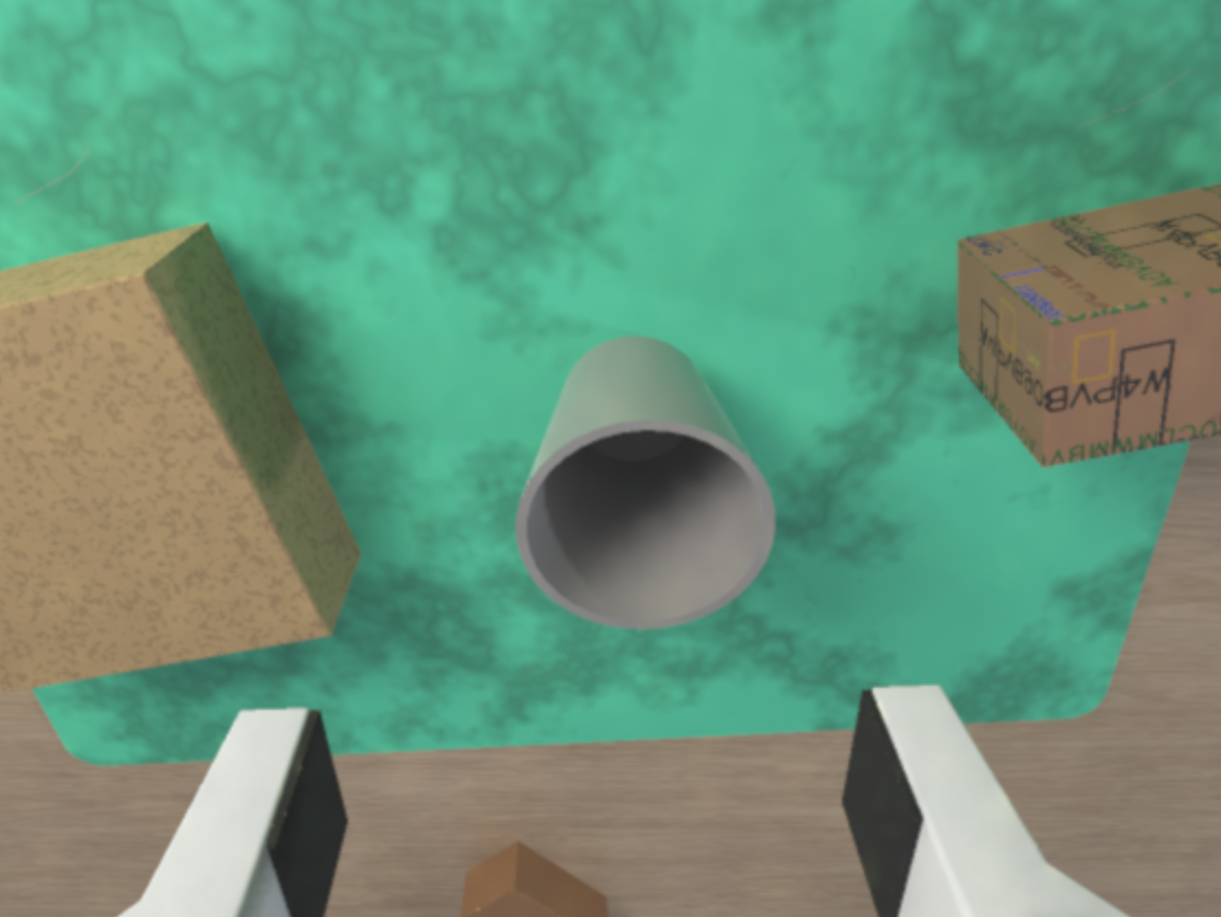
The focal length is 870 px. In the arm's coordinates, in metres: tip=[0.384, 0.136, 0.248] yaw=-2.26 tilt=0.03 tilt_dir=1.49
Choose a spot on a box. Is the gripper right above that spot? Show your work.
Box: at (1213, 311)
Spot straight below the gripper: (592, 260)
Error right in the image ≈ 0.157 m
Error up in the image ≈ 0.006 m (measured in the arm's xy plane; from this camera angle, the point appears below the landing spot)
Image right, in the arm's axes = (cos(yaw), sin(yaw)) = (cos(-2.26), sin(-2.26)) = (-0.636, -0.772)
Image up, in the arm's axes = (-sin(yaw), cos(yaw)) = (0.772, -0.636)
Move = error right × image right + error up × image up = 0.157 × (-0.636, -0.772) + 0.006 × (0.772, -0.636) = (-0.095, -0.125) m
Goal = tip + move = (0.384, 0.136) + (-0.095, -0.125) = (0.289, 0.011) m
Distance to move = √((-0.095)² + (-0.125)²) = 0.157 m
Lined up (within 0.02 m)? 0.157 ≥ 0.02, so no
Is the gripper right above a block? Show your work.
Block: at (534, 907)
Spot straight below the gripper: (592, 260)
Error right in the image ≈ -0.037 m
Error up in the image ≈ -0.320 m
Image right, in the arm's axes = (cos(yaw), sin(yaw)) = (cos(-2.26), sin(-2.26)) = (-0.636, -0.772)
Image up, in the arm's axes = (-sin(yaw), cos(yaw)) = (0.772, -0.636)
Move = error right × image right + error up × image up = -0.037 × (-0.636, -0.772) + (-0.320) × (0.772, -0.636) = (-0.224, 0.232) m
Goal = tip + move = (0.384, 0.136) + (-0.224, 0.232) = (0.160, 0.368) m
Distance to move = √((-0.224)² + 0.232²) = 0.322 m
Lined up (within 0.02 m)? 0.322 ≥ 0.02, so no
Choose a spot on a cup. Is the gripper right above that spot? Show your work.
Cup: at (642, 494)
Spot straight below the gripper: (592, 260)
Error right in the image ≈ 0.015 m
Error up in the image ≈ -0.077 m
Image right, in the arm's axes = (cos(yaw), sin(yaw)) = (cos(-2.26), sin(-2.26)) = (-0.636, -0.772)
Image up, in the arm's axes = (-sin(yaw), cos(yaw)) = (0.772, -0.636)
Move = error right × image right + error up × image up = 0.015 × (-0.636, -0.772) + (-0.077) × (0.772, -0.636) = (-0.069, 0.037) m
Goal = tip + move = (0.384, 0.136) + (-0.069, 0.037) = (0.315, 0.173) m
Distance to move = √((-0.069)² + 0.037²) = 0.078 m
Lined up (within 0.02 m)? 0.078 ≥ 0.02, so no
